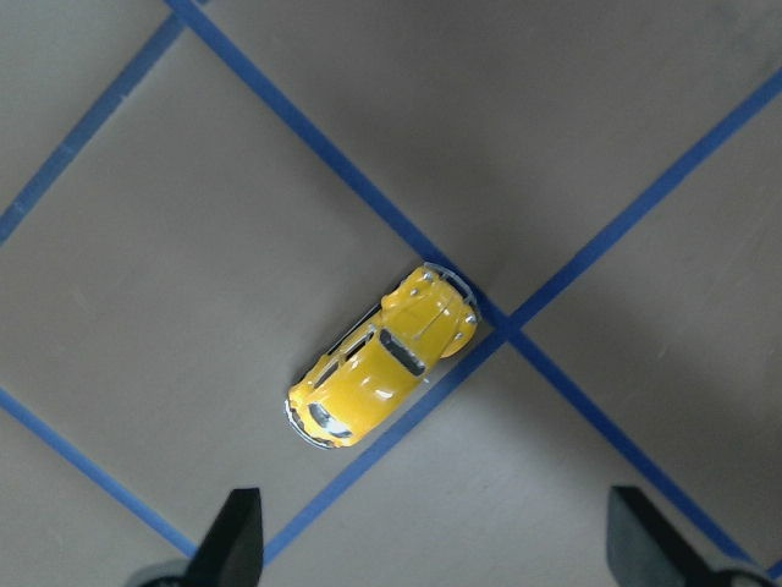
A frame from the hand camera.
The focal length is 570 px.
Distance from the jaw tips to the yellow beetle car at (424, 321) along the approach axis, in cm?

Around 13.7 centimetres to go.

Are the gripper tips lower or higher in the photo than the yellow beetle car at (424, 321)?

The gripper tips are lower in the photo.

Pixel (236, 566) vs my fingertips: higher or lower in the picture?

Pixel (236, 566) is lower in the picture.

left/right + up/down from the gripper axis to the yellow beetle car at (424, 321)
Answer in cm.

Move 0.3 centimetres right and 3.0 centimetres up.

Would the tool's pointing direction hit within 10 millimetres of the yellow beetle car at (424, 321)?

No

